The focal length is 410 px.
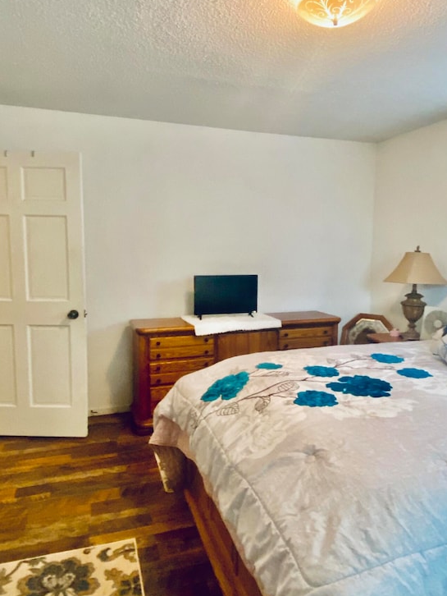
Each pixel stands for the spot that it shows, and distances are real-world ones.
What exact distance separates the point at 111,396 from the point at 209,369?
1.74 meters

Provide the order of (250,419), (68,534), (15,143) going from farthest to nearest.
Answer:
1. (15,143)
2. (68,534)
3. (250,419)

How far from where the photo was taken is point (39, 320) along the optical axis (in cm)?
306

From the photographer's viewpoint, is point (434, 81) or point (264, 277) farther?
point (264, 277)

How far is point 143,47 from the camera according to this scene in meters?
2.09

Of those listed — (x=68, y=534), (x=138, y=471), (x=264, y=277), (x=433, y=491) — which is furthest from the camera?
(x=264, y=277)

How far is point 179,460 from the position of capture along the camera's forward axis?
229 cm

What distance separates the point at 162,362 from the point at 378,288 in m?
2.31

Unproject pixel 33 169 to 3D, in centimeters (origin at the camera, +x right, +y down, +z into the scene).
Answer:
(-134, -91, 292)

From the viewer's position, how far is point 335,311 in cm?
415

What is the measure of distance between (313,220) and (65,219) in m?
2.25

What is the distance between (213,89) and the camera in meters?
2.67

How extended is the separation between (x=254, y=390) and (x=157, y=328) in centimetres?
154

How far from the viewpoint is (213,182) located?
143 inches

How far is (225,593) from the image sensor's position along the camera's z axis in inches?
66.9

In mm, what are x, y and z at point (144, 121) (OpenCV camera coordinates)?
(-649, -1461, 3378)

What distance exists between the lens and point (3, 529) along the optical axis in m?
2.15

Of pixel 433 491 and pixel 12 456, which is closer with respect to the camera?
pixel 433 491

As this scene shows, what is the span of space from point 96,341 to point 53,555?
1.76m

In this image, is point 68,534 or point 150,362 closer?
point 68,534

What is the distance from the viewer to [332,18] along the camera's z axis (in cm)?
165

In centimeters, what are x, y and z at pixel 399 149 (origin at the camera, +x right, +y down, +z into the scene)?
(162, -138, 372)

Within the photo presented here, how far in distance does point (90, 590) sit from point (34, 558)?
1.16ft
